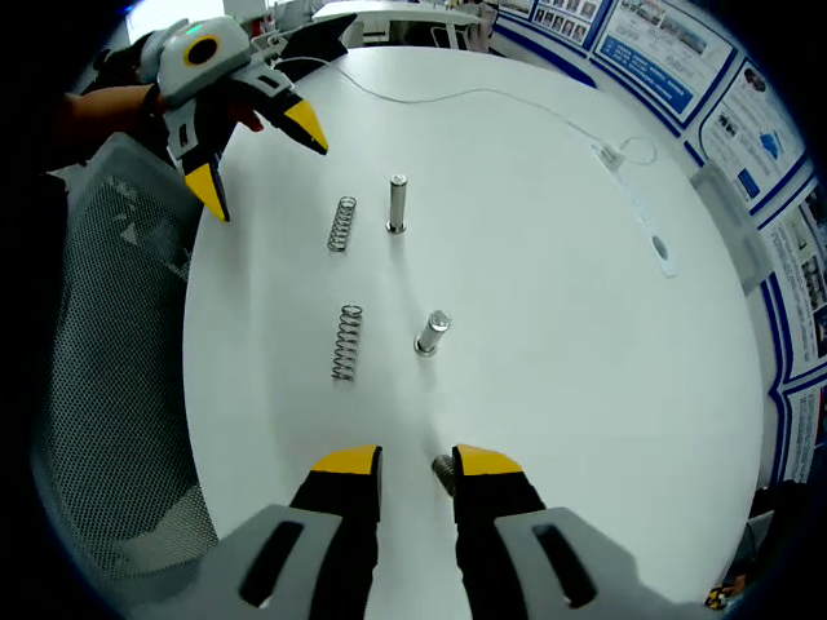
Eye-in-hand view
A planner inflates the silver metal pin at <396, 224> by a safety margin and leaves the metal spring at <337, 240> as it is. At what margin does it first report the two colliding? About 29 mm
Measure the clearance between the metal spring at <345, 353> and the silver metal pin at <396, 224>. About 72 mm
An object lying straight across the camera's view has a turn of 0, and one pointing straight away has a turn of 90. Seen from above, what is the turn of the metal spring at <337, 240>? About 84 degrees
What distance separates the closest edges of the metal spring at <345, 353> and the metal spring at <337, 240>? About 48 mm
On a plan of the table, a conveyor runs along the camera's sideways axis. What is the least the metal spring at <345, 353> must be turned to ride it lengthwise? About 85 degrees
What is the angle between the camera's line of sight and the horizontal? About 69 degrees
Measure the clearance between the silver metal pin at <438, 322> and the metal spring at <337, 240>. About 95 mm
